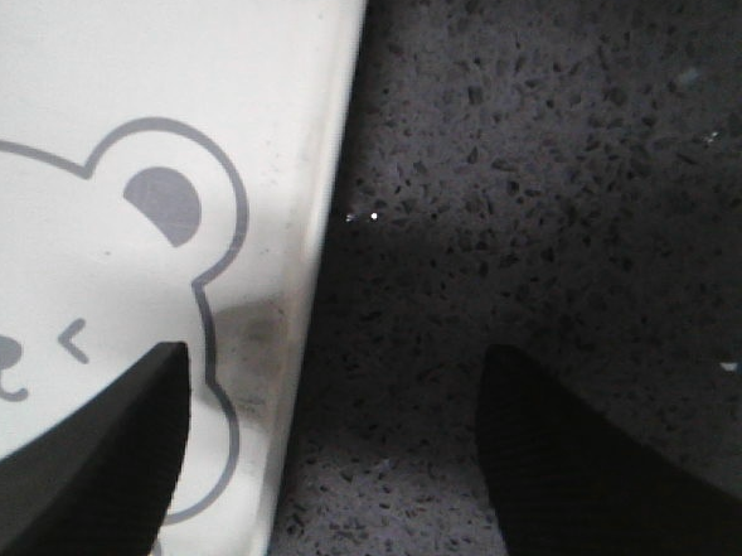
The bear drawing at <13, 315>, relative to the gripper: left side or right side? left
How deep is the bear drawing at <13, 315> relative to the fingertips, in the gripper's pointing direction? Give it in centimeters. 1.8
